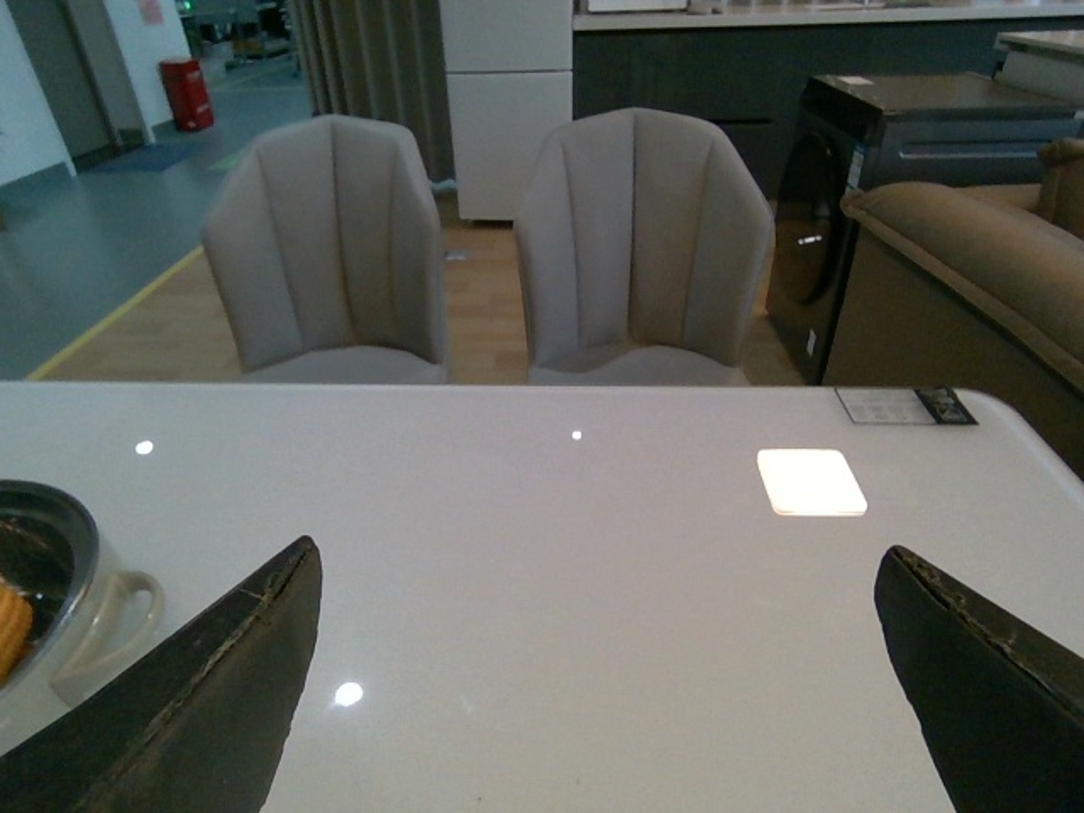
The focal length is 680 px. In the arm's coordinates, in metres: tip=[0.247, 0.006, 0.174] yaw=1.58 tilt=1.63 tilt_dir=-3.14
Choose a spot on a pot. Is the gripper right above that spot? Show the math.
Pot: pixel (95, 608)
Where the gripper would land: below the picture
Error right in the picture ≈ -0.263 m
Error up in the picture ≈ 0.204 m
Picture right, in the arm's axes = (cos(yaw), sin(yaw)) = (cos(1.58), sin(1.58)) = (-0.009, 1.000)
Picture up, in the arm's axes = (-sin(yaw), cos(yaw)) = (-1.000, -0.009)
Move = error right × picture right + error up × picture up = -0.263 × (-0.009, 1.000) + 0.204 × (-1.000, -0.009) = (-0.202, -0.265) m
Target = tip + move = (0.247, 0.006) + (-0.202, -0.265) = (0.045, -0.259) m
Length of the move = √((-0.202)² + (-0.265)²) = 0.333 m
Lined up (within 0.02 m)? 0.333 ≥ 0.02, so no
